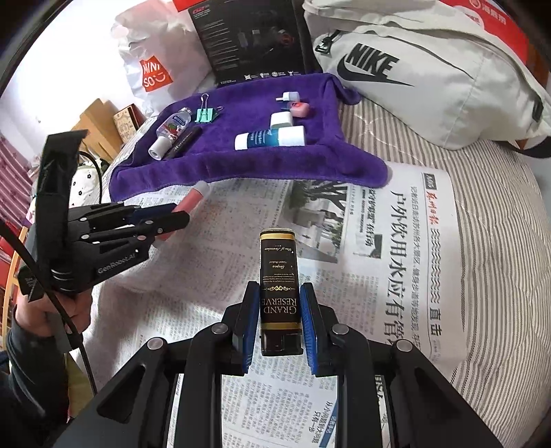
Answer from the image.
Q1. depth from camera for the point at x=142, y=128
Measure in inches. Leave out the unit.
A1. 16

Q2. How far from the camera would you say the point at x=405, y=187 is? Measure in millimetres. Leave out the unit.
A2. 180

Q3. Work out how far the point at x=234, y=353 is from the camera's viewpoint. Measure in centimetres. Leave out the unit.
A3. 7

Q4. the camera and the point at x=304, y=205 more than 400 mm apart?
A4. no

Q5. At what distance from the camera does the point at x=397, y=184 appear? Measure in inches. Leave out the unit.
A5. 7

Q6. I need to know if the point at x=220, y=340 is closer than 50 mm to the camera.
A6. no

